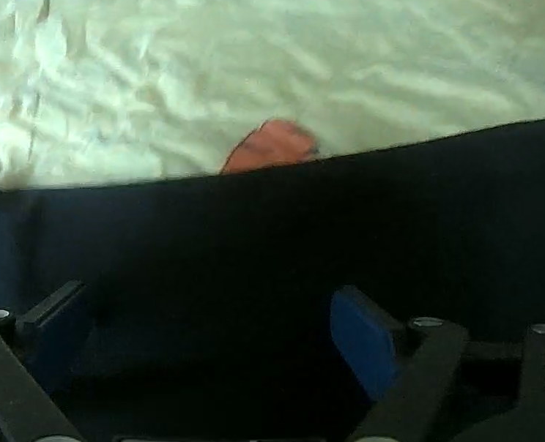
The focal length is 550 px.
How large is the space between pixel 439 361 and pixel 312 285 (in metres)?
0.097

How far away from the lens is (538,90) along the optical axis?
305 mm

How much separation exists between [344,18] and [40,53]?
0.210 metres

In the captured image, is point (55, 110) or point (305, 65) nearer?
point (55, 110)

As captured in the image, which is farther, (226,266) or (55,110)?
(55,110)

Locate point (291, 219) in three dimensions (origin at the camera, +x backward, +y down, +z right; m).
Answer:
(-0.205, -0.001, 0.007)

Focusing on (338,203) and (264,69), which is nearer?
(338,203)

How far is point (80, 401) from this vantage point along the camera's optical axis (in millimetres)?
145

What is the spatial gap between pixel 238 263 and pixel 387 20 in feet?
0.848

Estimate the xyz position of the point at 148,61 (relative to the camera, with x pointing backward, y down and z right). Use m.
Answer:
(-0.307, -0.094, -0.073)

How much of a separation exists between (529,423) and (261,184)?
16.0cm

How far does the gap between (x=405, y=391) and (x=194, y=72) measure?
25.6cm

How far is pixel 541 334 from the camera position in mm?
98

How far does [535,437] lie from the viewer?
0.065m

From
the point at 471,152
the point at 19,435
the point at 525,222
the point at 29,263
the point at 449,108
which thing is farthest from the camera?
the point at 449,108

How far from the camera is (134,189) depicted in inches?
8.13

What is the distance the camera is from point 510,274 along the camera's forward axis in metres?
0.191

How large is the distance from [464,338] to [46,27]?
344 mm

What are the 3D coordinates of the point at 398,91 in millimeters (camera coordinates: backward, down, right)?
(-293, -71, 71)

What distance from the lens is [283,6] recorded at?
0.377 metres

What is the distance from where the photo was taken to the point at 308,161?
23.4 cm

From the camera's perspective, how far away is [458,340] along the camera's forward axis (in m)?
0.095

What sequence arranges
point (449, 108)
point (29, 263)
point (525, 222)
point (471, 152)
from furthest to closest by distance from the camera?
point (449, 108) > point (471, 152) > point (525, 222) > point (29, 263)
